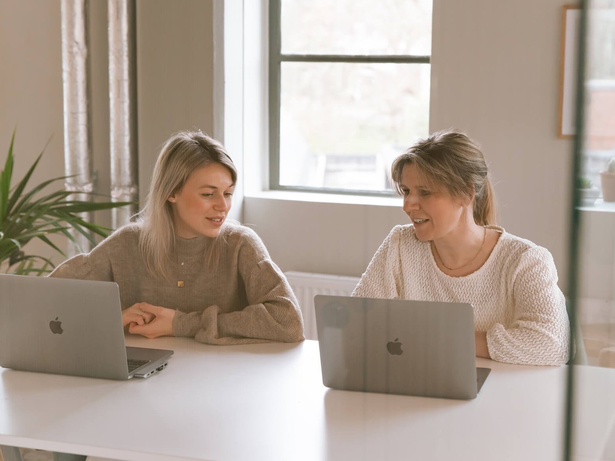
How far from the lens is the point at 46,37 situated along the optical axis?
261 centimetres

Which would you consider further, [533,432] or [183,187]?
[183,187]

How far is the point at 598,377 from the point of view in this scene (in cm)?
26

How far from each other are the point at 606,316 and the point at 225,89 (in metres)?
2.27

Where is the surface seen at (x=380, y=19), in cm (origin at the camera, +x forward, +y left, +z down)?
(252, -24, -69)

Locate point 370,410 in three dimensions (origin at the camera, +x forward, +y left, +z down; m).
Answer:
(1.19, -0.10, 0.27)

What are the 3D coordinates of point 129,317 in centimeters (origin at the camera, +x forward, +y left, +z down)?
(157, 36, 18)

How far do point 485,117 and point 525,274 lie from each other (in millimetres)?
405

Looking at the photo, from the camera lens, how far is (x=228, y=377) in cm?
133

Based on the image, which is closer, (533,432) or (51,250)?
(533,432)

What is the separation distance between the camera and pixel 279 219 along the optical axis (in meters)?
2.56

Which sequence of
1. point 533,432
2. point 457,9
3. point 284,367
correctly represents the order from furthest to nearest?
point 457,9, point 284,367, point 533,432

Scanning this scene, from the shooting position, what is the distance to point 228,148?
2.49 m

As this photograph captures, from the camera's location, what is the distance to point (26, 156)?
269 cm

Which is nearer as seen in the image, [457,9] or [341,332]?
[341,332]

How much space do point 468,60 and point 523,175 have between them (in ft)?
2.59

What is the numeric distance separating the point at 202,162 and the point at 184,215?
125 mm

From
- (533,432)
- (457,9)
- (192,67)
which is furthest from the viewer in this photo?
(192,67)

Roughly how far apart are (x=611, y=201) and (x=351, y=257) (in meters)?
2.28

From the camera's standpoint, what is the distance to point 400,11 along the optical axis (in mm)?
2499

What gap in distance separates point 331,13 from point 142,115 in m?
0.71

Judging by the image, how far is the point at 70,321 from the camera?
1308 millimetres

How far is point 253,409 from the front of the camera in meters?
1.18
